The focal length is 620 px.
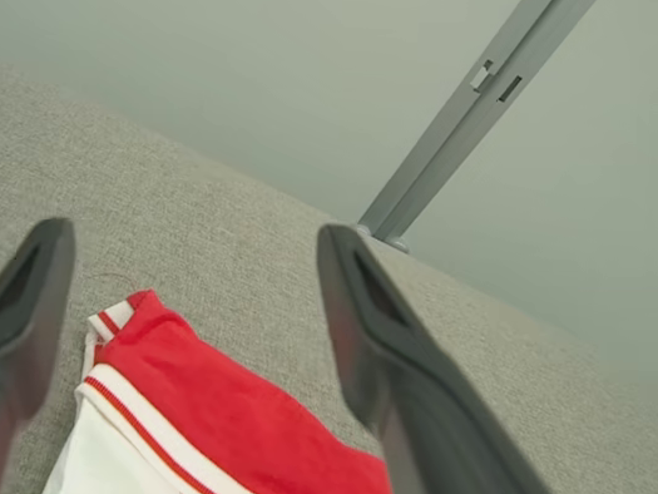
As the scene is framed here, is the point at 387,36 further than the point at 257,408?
Yes

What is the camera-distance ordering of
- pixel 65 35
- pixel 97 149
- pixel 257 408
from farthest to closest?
pixel 65 35
pixel 97 149
pixel 257 408

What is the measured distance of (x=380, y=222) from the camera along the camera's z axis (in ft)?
2.632

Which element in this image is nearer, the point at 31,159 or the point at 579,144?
the point at 31,159

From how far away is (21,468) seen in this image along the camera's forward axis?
0.190 m

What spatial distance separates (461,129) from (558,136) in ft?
0.333

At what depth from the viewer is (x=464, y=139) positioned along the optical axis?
0.737 metres

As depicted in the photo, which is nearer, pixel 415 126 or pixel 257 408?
pixel 257 408

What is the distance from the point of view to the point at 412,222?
31.31 inches

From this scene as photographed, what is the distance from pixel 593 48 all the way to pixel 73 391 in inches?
24.97

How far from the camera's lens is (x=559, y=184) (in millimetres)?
774

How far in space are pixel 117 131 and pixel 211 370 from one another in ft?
0.691

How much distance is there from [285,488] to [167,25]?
1.714 feet

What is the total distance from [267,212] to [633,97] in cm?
47.5

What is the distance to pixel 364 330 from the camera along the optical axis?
0.297 ft

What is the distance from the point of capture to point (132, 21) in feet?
2.020

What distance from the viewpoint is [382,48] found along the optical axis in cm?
66.4

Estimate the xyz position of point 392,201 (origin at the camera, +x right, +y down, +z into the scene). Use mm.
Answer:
(75, -56, 786)

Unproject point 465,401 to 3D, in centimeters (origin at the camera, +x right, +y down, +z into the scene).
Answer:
(1.6, 1.9, 8.2)

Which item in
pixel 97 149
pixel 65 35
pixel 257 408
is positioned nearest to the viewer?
pixel 257 408

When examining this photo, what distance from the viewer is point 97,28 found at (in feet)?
2.019

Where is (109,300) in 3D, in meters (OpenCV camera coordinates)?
(-0.099, 0.025, 0.268)

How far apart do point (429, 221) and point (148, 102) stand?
36.7 cm
